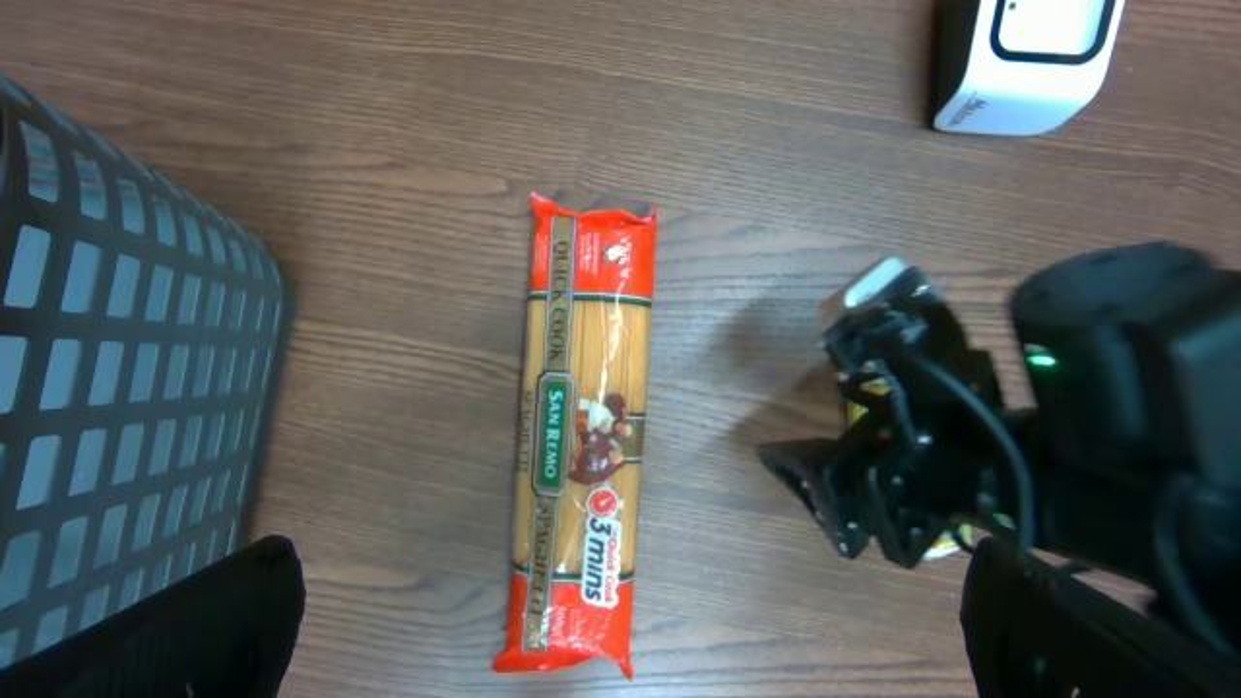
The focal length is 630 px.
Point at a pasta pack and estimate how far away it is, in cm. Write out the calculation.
Position in the image: (592, 268)
Opposite edges: (520, 432), (641, 439)
Span in the image = sqrt((641 - 520)^2 + (439 - 432)^2) = 121 px
True span ≈ 8.1 cm
Distance from the camera = focal length * true span / span in the image = 630 * 8.1 / 121 = 42.2 cm
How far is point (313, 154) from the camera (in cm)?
44.6
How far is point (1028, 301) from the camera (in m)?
0.220
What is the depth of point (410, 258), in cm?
44.3
